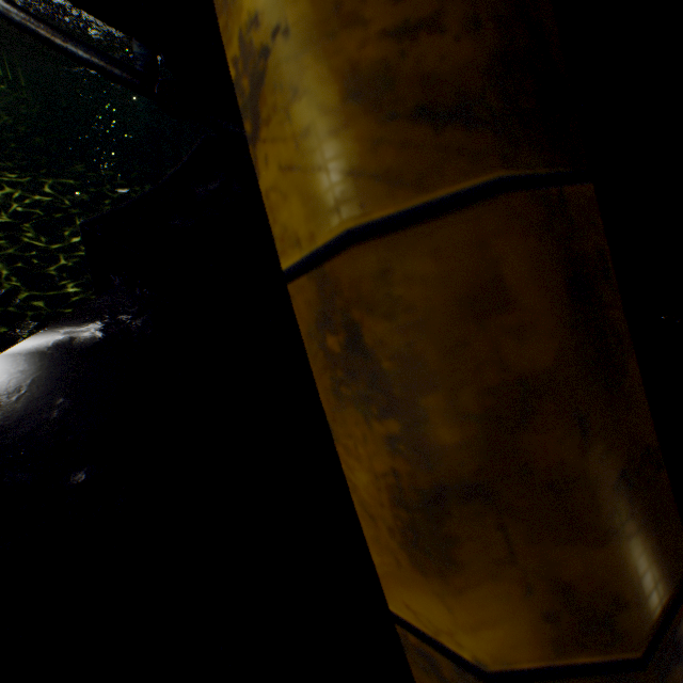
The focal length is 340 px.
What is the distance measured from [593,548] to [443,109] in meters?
0.44

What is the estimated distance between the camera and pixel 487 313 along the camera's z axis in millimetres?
325

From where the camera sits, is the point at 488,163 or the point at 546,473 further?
the point at 546,473

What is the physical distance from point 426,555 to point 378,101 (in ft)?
1.57

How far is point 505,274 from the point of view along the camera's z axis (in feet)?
1.04

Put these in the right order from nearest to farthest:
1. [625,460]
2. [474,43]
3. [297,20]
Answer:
[474,43] → [297,20] → [625,460]

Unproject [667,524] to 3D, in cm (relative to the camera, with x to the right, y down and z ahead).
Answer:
(37, 21, 39)

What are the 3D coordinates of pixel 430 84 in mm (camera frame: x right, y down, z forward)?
(82, -236, 314)

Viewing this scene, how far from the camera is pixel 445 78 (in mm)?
311

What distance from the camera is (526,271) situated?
314mm

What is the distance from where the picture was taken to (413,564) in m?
0.41

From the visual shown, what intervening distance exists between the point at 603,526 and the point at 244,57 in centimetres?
65

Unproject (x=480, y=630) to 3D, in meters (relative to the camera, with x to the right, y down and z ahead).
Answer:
(0.15, 0.31, 0.36)

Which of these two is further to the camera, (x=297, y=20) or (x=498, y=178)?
(x=297, y=20)

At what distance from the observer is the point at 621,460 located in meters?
0.36

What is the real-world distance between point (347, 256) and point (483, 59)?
0.21 meters

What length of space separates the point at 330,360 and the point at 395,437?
0.12m

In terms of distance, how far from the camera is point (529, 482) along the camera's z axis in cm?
34

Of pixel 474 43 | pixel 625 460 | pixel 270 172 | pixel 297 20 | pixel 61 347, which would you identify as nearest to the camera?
pixel 474 43

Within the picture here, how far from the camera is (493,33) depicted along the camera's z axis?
321 mm

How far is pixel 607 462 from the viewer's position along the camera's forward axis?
34 cm

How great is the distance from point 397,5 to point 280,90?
5.4 inches
